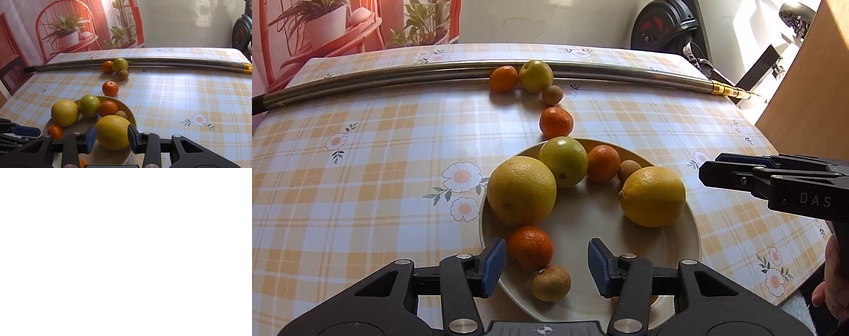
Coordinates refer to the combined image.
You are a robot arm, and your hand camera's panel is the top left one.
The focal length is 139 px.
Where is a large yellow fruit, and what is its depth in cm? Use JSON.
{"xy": [113, 132], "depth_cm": 19.4}
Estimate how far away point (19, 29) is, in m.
0.605
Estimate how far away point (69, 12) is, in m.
0.752
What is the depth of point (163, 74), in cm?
35.0
